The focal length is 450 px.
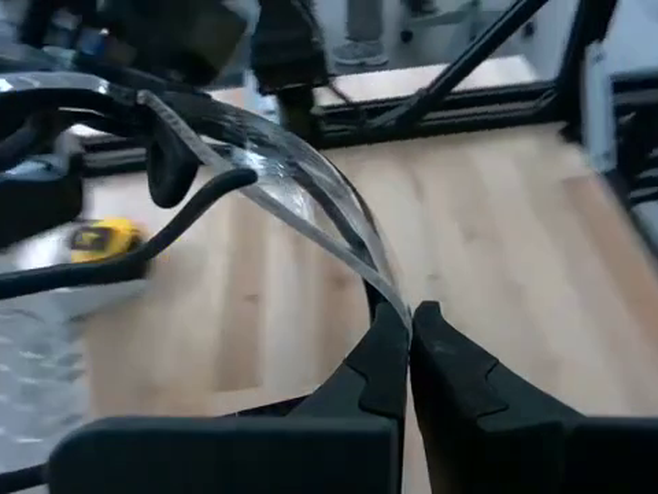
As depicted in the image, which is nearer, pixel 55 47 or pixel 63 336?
pixel 55 47

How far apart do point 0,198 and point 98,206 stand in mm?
332

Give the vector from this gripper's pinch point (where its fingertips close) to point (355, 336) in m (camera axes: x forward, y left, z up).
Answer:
(0.323, -0.006, -0.067)

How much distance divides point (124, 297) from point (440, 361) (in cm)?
49.2

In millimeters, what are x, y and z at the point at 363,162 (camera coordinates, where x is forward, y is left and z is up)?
(591, -48, 112)

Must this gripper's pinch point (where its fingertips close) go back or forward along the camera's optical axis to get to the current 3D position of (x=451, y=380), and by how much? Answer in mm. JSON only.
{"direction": "back", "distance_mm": 40}

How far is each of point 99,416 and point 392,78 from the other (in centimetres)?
58.7

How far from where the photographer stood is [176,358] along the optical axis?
44.7 centimetres

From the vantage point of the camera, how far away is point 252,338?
448 mm

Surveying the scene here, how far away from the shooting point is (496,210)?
50.6cm

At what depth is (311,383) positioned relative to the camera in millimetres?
409

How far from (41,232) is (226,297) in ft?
0.646

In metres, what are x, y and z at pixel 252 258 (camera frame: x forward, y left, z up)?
(0.513, 0.085, -0.013)

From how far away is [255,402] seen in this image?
0.405 metres

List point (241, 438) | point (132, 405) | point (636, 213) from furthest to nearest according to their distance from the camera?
point (636, 213) > point (132, 405) > point (241, 438)

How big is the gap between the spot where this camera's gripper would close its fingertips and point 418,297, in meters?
0.349

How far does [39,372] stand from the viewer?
385 mm

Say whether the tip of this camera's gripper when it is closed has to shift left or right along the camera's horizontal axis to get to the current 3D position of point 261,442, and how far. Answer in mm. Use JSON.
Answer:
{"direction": "left", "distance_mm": 26}

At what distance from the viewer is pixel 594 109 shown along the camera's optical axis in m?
0.525

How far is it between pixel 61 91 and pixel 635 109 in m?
0.670

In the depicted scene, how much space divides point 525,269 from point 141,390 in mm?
398

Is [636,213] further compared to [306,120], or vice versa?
[306,120]

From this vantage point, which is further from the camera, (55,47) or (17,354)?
(17,354)

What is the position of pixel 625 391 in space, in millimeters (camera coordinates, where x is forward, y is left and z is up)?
(357, -256, -125)

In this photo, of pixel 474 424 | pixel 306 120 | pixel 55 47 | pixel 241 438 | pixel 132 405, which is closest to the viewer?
pixel 241 438

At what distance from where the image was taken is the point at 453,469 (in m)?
0.068

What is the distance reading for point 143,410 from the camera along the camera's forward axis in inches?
16.45
